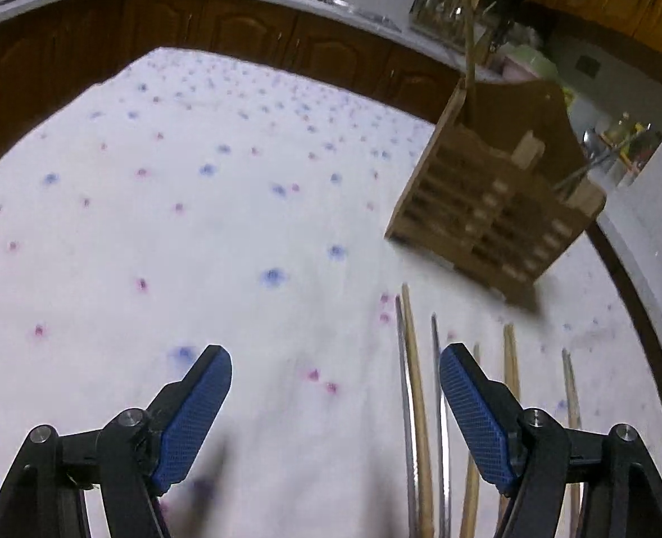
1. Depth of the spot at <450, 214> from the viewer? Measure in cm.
26.3
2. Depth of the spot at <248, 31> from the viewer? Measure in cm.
98.9
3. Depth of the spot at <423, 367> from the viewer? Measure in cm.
22.1
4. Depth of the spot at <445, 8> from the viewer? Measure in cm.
112.5
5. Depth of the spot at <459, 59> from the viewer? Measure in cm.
112.2
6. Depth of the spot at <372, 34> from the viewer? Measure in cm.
98.7
